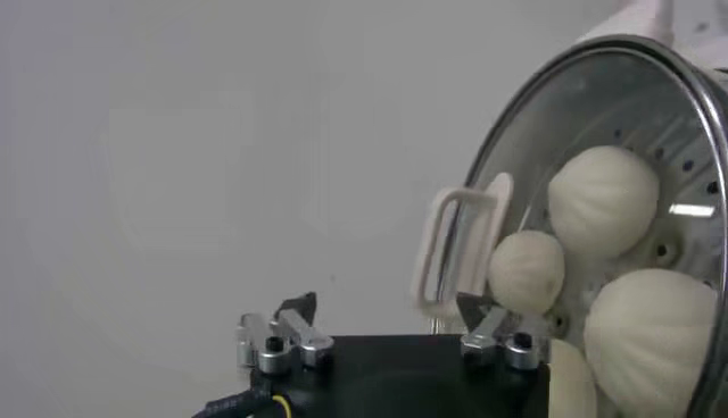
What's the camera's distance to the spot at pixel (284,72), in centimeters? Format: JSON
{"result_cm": 51.3}
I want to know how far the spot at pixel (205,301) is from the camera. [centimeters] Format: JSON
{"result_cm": 52.9}
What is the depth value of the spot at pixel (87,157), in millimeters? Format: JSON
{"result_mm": 506}
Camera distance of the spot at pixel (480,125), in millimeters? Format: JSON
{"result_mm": 538}
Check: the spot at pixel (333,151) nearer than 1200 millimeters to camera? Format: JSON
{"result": true}
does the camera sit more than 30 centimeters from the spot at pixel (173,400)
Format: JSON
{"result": true}
